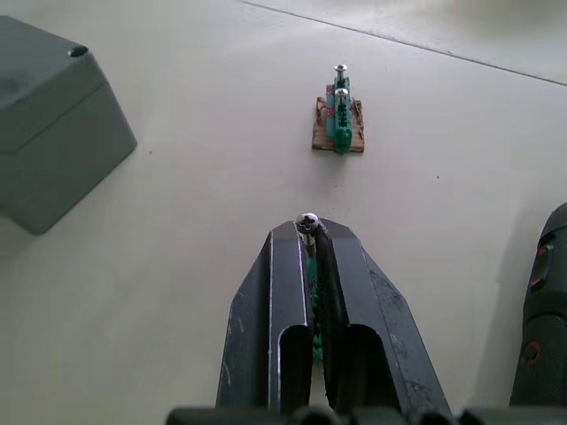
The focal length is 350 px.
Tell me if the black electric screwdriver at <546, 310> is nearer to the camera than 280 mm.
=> Yes
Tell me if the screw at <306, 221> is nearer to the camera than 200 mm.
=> Yes
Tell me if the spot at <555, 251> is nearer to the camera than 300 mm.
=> Yes
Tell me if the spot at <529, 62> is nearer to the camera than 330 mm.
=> Yes
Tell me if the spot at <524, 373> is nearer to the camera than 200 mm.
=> Yes
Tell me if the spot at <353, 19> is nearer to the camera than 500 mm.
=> Yes
